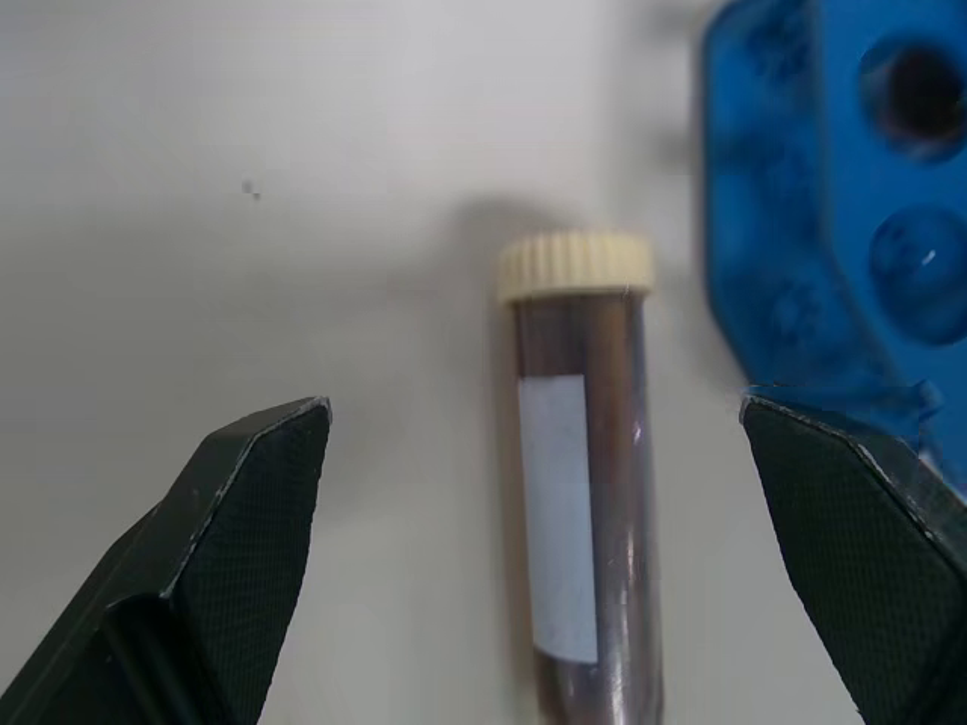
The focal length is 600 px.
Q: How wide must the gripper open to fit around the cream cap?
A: The width across the cream cap works out to 1.4 cm.
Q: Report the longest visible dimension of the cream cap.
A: Measured along its longest side, the cream cap is about 3.5 cm.
